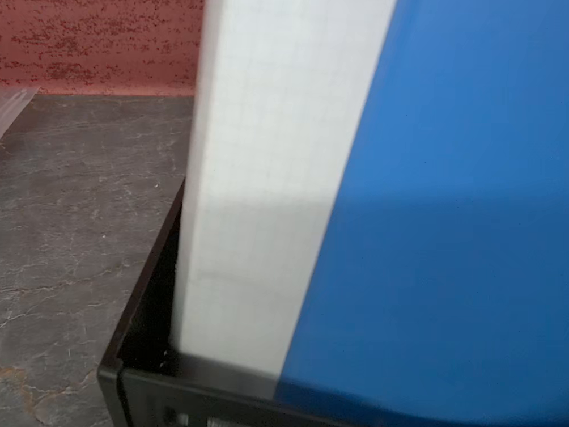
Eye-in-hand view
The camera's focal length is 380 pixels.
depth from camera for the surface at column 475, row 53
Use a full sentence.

The camera's distance to the surface at column 475, row 53 comes out to 4 in.

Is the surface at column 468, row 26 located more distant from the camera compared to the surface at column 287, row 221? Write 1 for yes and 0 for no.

0

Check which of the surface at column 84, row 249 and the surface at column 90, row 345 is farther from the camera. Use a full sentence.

Checking the surface at column 84, row 249 against the surface at column 90, row 345, the farther from the camera turns out to be the surface at column 84, row 249.

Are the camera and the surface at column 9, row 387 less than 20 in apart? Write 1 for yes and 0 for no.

1

